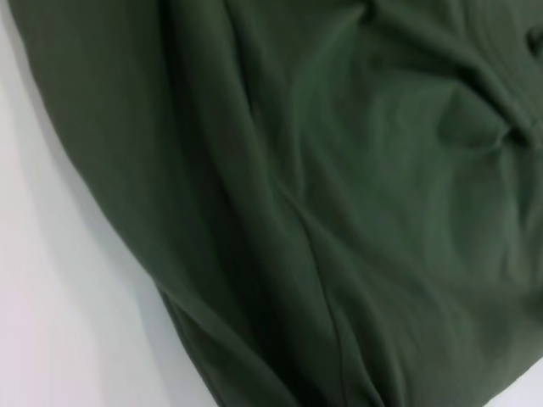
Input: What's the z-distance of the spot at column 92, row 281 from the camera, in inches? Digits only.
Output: 7.2
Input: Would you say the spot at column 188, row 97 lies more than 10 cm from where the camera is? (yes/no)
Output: Yes.
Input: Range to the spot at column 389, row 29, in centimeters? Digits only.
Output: 28.6
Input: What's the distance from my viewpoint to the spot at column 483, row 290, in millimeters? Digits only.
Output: 302
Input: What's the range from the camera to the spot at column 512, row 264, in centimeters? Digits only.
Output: 31.9
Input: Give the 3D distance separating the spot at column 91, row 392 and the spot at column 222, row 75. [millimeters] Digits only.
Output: 129
